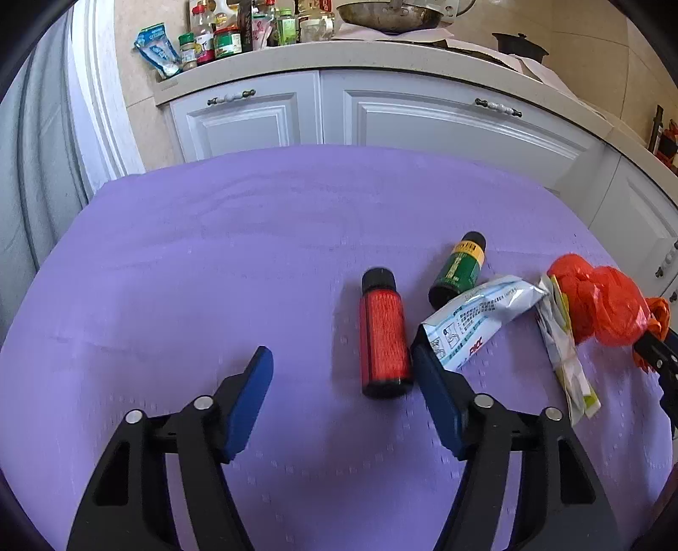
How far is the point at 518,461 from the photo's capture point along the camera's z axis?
0.081m

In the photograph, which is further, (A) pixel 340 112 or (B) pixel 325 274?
(A) pixel 340 112

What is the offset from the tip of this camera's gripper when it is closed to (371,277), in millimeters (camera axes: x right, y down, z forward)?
(16, -38, 9)

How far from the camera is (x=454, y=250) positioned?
0.154 meters

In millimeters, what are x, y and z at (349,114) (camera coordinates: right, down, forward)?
(14, -370, 477)

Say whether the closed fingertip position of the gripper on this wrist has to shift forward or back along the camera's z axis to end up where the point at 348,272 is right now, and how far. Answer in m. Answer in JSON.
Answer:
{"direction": "forward", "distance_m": 0.031}

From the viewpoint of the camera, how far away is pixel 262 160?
0.282 m

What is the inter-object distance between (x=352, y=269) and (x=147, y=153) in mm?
632

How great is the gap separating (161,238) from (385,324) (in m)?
0.208

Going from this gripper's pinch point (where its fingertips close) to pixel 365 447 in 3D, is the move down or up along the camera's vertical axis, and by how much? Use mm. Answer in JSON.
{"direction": "down", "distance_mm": 35}

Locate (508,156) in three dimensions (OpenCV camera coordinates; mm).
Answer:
(407, -315, 487)

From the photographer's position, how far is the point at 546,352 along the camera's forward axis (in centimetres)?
11.8

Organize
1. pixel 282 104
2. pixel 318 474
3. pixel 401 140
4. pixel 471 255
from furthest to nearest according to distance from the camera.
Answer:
pixel 401 140
pixel 282 104
pixel 471 255
pixel 318 474

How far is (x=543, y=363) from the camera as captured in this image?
4.49 inches

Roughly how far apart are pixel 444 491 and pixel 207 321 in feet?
0.499

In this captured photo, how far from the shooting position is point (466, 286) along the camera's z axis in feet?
0.429

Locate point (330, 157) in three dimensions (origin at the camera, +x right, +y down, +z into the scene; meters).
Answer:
(-0.014, -0.148, 0.279)

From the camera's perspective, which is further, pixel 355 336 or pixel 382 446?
pixel 355 336

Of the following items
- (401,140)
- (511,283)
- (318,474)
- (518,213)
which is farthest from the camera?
(401,140)

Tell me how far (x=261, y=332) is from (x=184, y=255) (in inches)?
4.03

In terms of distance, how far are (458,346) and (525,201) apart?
237 millimetres

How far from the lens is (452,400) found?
7.4 centimetres

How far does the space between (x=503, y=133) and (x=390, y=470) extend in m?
0.663

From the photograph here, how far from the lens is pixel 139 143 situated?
1.314ft

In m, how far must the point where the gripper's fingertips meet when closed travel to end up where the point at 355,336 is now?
0.011

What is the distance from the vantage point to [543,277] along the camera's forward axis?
0.127m

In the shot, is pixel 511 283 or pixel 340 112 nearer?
pixel 511 283
